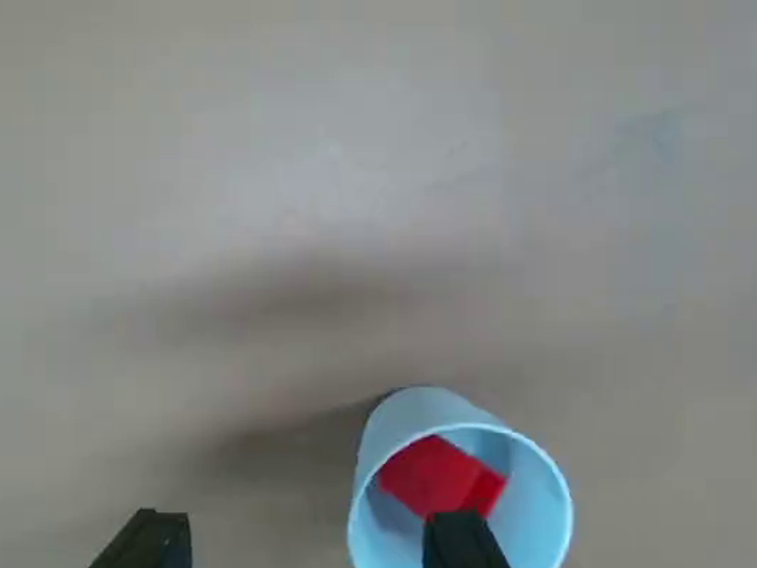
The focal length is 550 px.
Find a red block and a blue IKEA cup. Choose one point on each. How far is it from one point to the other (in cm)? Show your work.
Red block: at (440, 476), depth ≈ 21.4 cm
Blue IKEA cup: at (534, 520), depth ≈ 20.6 cm
Offset across the image ≈ 3.7 cm
Depth offset = 21.4 - 20.6 = 0.8 cm
Distance = √(offset across the image² + depth offset²) = √(3.7² + 0.8²) = 3.8 cm
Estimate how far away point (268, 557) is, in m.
0.27
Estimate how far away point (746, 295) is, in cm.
26.1
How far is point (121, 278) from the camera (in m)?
0.24
